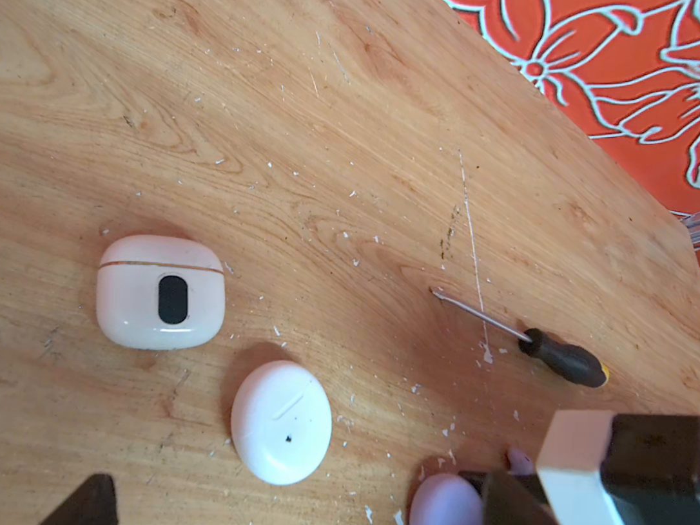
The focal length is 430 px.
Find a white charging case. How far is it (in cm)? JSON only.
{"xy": [158, 276], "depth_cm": 17.8}
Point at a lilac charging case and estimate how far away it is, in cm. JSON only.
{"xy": [446, 510], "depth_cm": 22.5}
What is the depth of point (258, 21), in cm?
29.9
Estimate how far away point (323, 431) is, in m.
0.202
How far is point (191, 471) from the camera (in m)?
0.184
